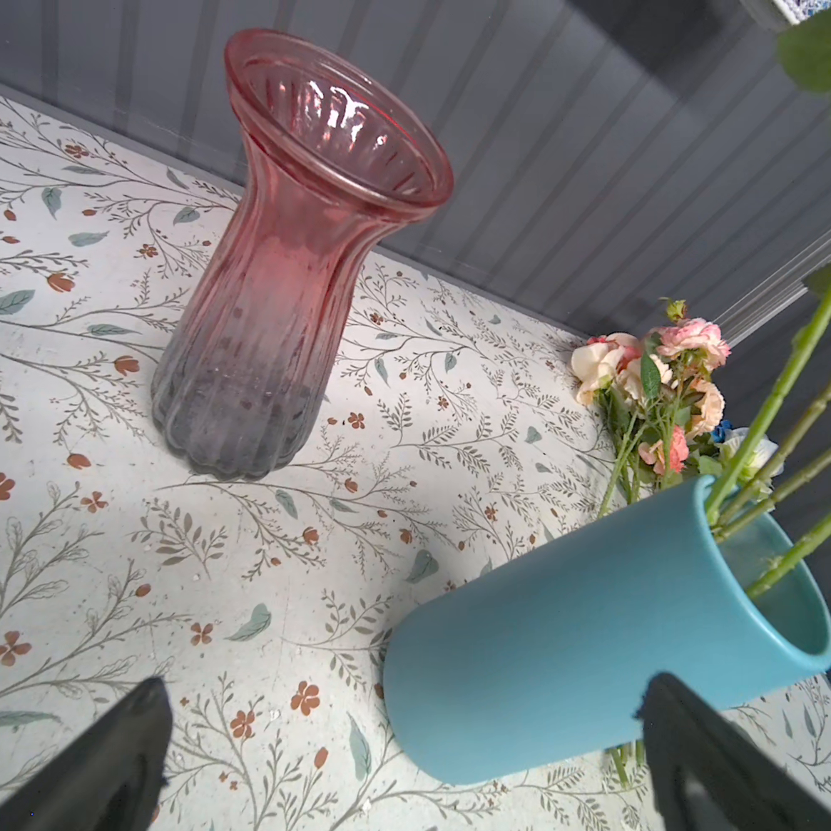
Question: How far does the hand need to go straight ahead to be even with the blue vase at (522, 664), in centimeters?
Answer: 8.0 centimeters

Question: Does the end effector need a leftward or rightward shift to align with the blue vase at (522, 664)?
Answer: right

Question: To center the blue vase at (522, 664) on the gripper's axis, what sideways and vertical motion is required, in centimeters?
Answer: right: 5.1 centimeters / down: 9.1 centimeters

